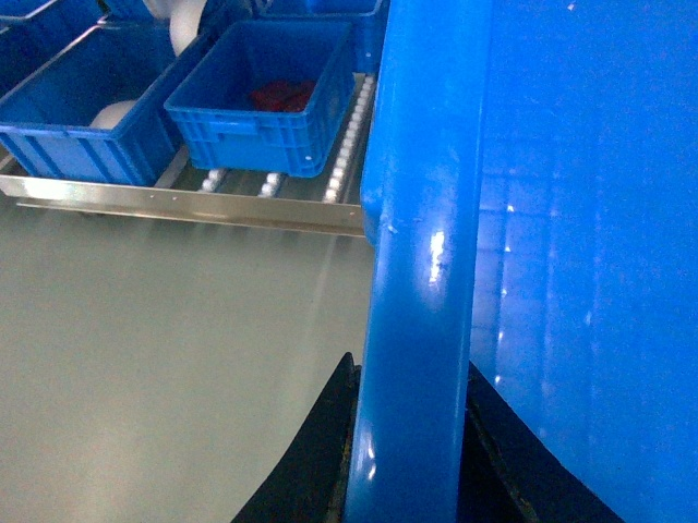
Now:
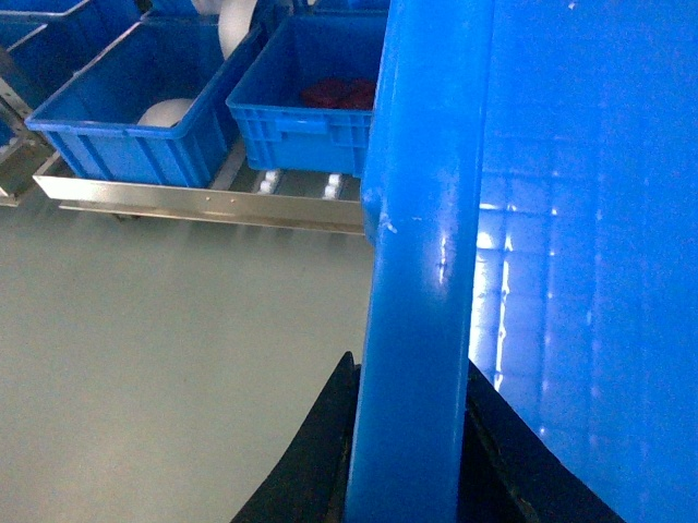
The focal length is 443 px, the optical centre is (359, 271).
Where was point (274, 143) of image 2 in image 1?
[212, 143]
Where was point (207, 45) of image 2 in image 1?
[161, 48]
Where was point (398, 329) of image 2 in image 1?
moved
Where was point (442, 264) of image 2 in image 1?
moved
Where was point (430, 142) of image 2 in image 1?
moved
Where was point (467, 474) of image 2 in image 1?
on the gripper
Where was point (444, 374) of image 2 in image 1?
on the gripper
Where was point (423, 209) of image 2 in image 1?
moved
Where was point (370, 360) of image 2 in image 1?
on the gripper
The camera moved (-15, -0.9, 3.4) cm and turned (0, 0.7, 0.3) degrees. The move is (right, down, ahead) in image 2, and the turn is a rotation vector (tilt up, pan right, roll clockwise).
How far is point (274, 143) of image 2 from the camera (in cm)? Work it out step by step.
Match in image 1: (212, 143)
Lens distortion: small
With the camera's turn undone = (212, 143) rotated by (0, -0.7, -0.3) degrees = (205, 143)
Disparity in x = 205 - 274 = -69 px
Pixels from centre = 205 - 359 = -154 px
Depth = (focal length * move right - pixels from centre * move ahead) / disparity = (443 * (-15) - (-154) * 3.4) / (-69) = (-6645 - (-523.6)) / (-69) = -6121.4 / (-69) = 88.7 cm
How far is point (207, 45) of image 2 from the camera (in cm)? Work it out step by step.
Match in image 1: (161, 48)
Lens distortion: small
With the camera's turn undone = (161, 48) rotated by (0, -0.7, -0.3) degrees = (153, 48)
Disparity in x = 153 - 207 = -54 px
Pixels from centre = 153 - 359 = -206 px
Depth = (focal length * move right - pixels from centre * move ahead) / disparity = (443 * (-15) - (-206) * 3.4) / (-54) = (-6645 - (-700.4)) / (-54) = -5944.6 / (-54) = 110.1 cm
